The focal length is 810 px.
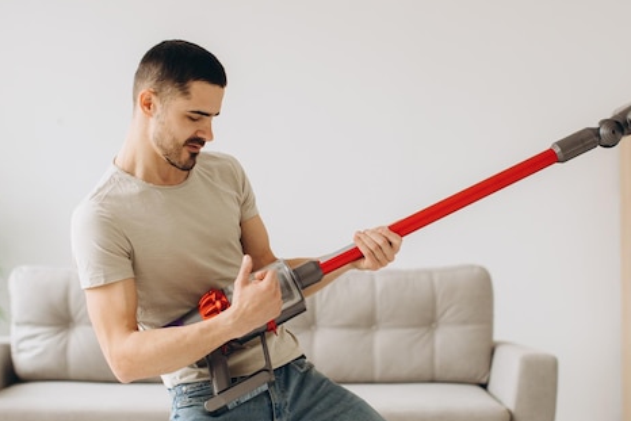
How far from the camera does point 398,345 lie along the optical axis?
11.1 feet

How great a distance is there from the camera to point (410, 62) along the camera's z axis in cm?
428

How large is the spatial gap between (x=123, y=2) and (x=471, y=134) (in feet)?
6.34

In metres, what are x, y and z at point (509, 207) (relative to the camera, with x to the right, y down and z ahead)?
(1.03, -0.01, 4.26)

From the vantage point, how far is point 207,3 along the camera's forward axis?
425cm

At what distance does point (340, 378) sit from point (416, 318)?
0.40 metres

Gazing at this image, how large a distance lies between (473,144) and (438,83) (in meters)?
0.37

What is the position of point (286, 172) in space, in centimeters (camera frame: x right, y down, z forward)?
(-15, -20, 423)

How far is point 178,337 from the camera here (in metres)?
1.41

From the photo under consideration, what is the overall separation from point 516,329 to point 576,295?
36 cm

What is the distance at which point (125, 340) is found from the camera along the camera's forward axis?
147 cm

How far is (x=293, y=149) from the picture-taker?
4.25 m

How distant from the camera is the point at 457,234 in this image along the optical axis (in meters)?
4.24

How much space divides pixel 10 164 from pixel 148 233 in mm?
2961

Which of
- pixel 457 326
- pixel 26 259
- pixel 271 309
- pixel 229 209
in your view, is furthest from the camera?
pixel 26 259

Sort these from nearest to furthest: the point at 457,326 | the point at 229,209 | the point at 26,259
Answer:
1. the point at 229,209
2. the point at 457,326
3. the point at 26,259

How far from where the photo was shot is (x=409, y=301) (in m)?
3.44

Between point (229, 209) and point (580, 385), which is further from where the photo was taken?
point (580, 385)

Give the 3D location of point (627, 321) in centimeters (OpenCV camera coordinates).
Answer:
(159, 57, 408)

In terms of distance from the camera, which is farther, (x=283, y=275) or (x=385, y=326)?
(x=385, y=326)

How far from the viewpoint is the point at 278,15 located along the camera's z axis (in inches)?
168

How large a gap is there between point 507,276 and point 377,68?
129 centimetres

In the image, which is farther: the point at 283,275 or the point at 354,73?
the point at 354,73
